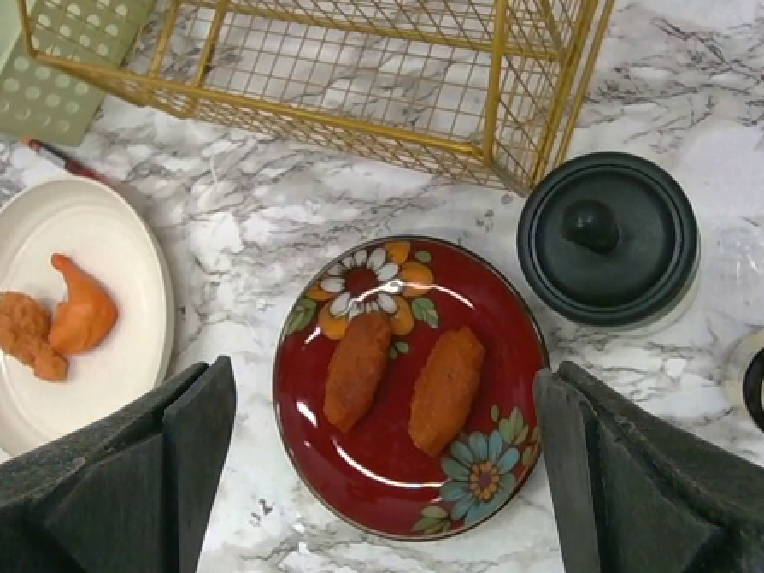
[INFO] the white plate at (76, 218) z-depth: 0.473 m
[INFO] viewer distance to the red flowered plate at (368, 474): 0.367 m
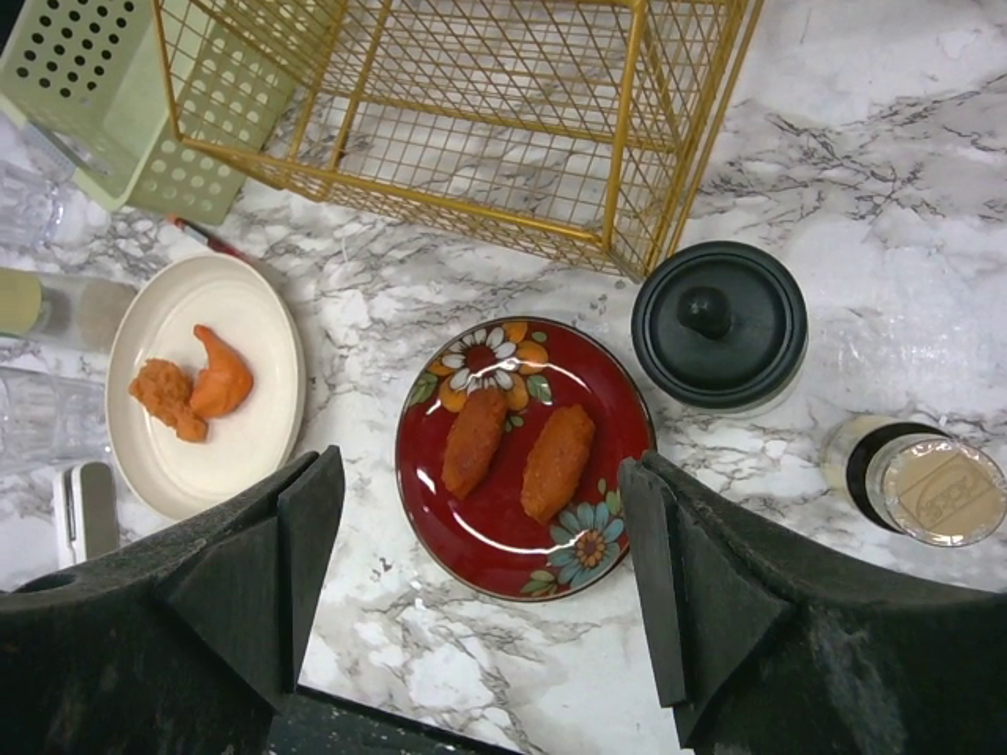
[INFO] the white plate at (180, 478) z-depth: 0.479 m
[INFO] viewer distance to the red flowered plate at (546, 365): 0.355 m
